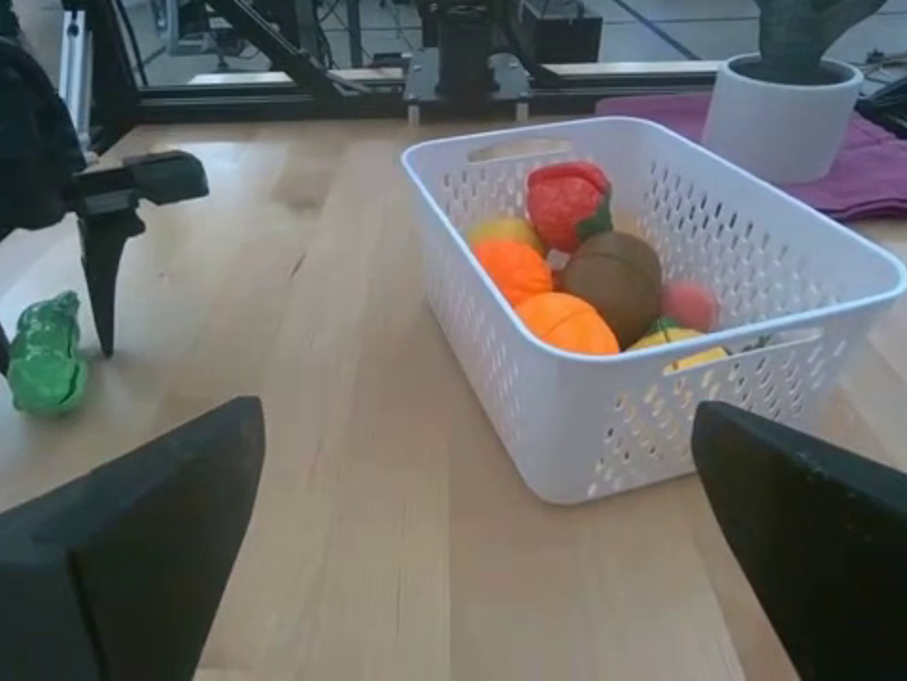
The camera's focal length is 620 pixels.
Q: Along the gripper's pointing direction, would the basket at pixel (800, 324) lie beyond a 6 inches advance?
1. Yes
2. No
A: 2.
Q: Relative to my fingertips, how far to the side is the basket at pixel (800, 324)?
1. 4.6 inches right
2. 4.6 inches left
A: 1.
